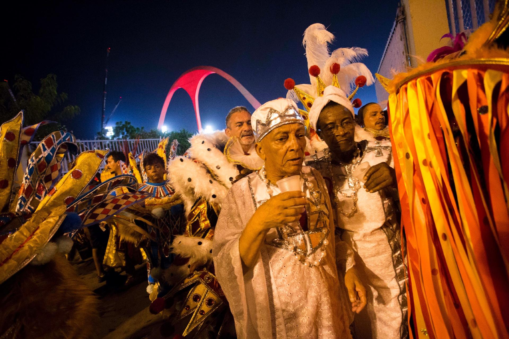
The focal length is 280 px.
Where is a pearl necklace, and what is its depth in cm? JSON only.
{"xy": [324, 242], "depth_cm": 99.9}
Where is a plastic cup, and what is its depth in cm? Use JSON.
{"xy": [290, 185], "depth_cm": 84.6}
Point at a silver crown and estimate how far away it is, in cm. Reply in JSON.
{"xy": [277, 120], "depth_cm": 99.9}
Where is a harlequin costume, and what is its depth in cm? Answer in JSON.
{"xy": [198, 234], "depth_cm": 159.9}
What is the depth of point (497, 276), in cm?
71.2
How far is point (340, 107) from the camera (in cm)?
119.0
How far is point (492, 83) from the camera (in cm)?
66.3
